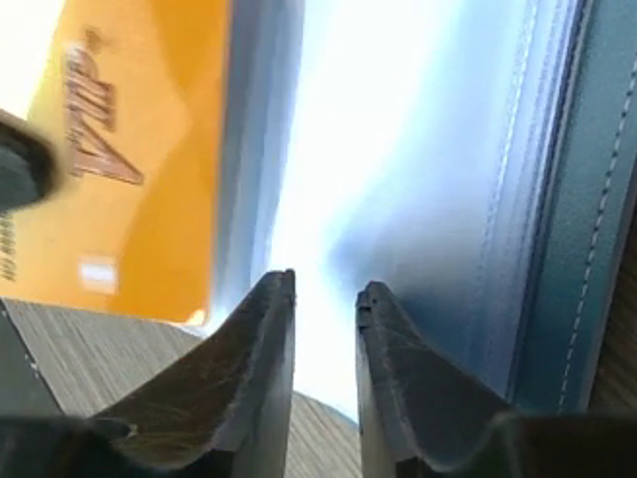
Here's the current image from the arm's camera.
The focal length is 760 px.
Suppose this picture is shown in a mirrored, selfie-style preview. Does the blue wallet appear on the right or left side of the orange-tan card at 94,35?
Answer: left
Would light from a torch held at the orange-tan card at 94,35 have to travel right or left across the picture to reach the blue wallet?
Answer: right
